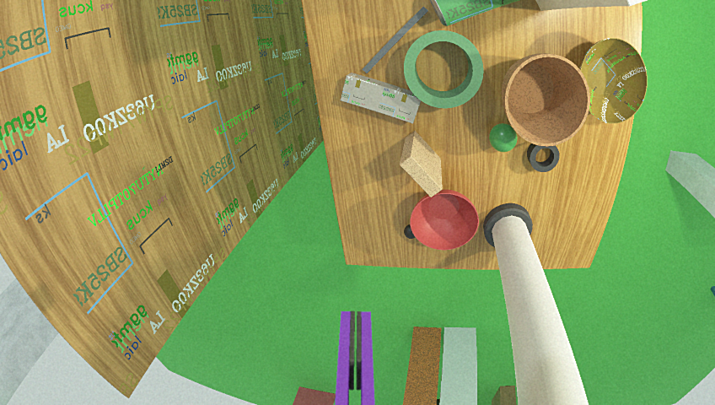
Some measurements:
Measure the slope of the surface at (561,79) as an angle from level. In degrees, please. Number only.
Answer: 74
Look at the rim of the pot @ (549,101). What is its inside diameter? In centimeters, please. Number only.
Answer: 11.1
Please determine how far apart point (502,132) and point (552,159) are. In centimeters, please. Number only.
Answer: 10.8
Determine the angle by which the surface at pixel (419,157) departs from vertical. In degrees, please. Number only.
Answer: 0
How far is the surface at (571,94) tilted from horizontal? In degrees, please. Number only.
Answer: 78
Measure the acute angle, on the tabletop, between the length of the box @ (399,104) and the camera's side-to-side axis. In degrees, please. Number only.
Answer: 14
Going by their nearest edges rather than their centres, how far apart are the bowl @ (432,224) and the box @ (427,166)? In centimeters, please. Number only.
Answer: 2.4
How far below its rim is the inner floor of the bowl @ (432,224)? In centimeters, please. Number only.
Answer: 4.9
